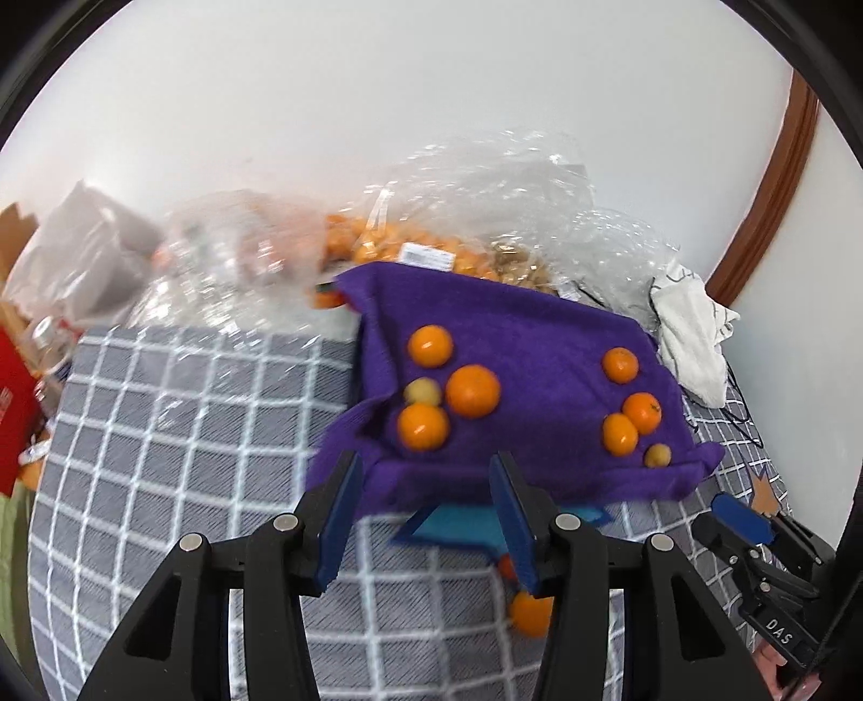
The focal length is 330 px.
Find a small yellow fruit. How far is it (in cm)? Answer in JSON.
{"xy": [423, 392], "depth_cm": 23.3}
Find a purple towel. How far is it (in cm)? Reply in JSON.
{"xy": [518, 333], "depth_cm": 33.1}
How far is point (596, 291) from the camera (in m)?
0.371
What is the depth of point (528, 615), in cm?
15.0
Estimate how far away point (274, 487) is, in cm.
18.6
